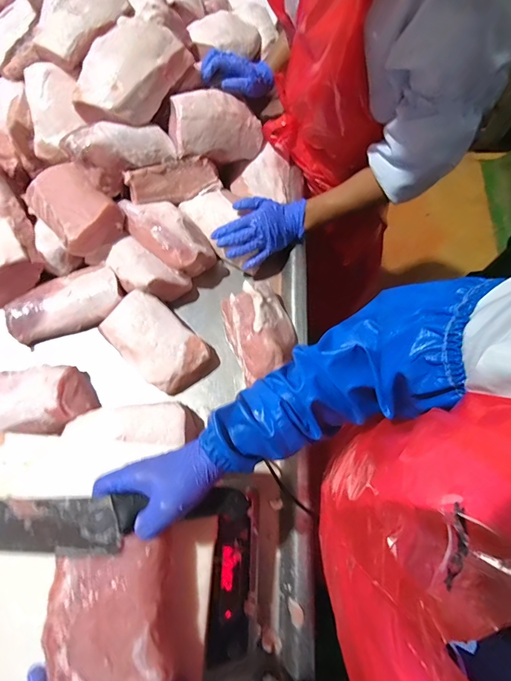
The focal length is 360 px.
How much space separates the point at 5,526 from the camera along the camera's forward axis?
331 mm

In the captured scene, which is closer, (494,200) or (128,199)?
(128,199)

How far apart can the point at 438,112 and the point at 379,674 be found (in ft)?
1.895

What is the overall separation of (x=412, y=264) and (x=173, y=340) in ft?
4.565

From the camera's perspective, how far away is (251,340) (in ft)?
1.823

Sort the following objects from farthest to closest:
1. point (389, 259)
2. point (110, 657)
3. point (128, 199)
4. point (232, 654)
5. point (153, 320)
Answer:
1. point (389, 259)
2. point (128, 199)
3. point (153, 320)
4. point (232, 654)
5. point (110, 657)

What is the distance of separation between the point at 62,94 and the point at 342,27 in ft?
1.617

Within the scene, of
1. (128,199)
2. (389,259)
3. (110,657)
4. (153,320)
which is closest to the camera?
(110,657)

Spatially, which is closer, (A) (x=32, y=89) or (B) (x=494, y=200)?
(A) (x=32, y=89)

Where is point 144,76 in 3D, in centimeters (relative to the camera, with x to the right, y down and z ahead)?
(-18.2, -43.4, 58.3)

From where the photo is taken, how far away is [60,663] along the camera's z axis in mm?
318

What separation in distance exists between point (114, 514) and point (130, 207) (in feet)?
1.653

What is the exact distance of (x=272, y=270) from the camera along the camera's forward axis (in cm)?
68.2

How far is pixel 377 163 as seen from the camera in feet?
1.807

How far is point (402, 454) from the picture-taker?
27.3cm

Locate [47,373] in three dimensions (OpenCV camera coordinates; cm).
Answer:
(-32.8, 5.2, 55.9)

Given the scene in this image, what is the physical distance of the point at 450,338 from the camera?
276mm

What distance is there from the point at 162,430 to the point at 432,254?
1.509 metres

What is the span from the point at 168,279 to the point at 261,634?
0.548 metres

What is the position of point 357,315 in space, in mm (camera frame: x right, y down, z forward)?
(112, -27, 389)

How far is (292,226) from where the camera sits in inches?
25.40

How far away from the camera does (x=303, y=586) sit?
0.490m
